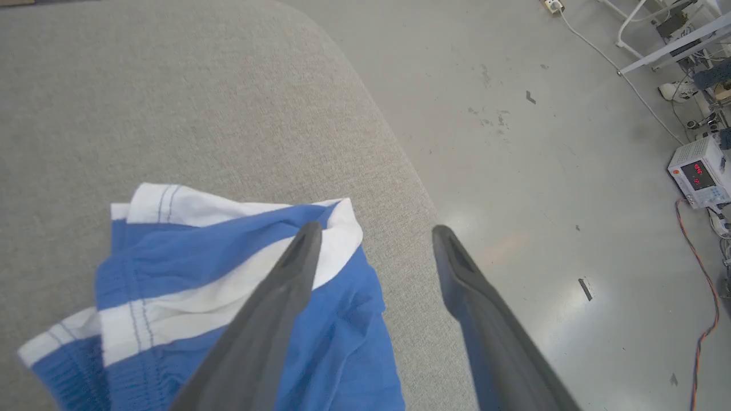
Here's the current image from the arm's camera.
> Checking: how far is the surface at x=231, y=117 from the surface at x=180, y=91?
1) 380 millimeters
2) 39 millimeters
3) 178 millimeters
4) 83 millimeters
2) 39 millimeters
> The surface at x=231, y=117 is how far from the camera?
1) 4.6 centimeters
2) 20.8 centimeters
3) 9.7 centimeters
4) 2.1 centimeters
2) 20.8 centimeters
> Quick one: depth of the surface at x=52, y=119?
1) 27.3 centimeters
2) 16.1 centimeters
2) 16.1 centimeters
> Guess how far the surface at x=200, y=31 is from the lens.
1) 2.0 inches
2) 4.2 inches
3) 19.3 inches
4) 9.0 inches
4) 9.0 inches
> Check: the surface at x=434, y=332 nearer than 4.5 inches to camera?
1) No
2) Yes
1) No
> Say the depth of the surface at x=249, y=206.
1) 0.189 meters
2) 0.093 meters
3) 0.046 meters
1) 0.189 meters
